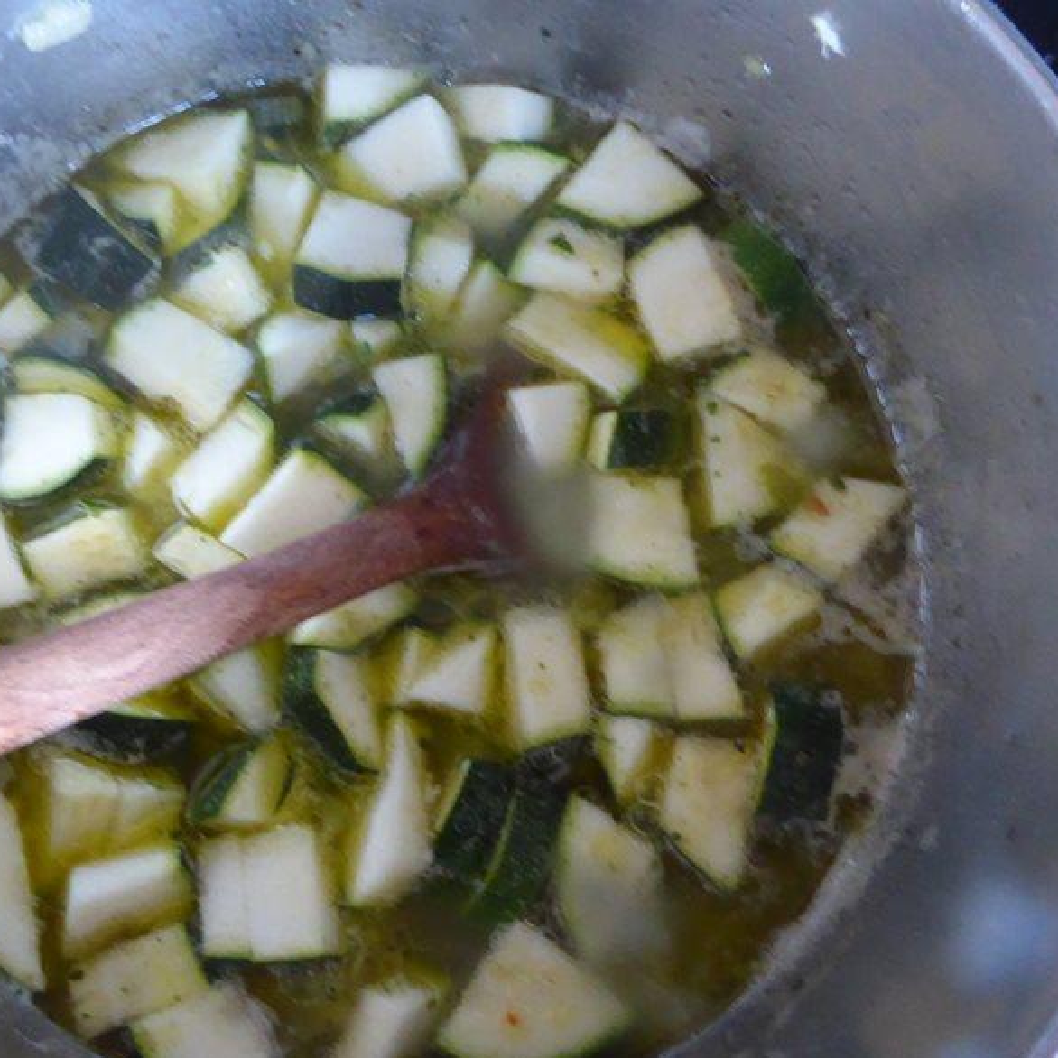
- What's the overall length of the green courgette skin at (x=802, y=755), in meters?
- It measures roughly 0.026 m.
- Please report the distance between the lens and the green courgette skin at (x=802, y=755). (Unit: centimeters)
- It's 41.1 cm away.
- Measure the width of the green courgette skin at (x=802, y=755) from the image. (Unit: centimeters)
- 1.4 cm, roughly.
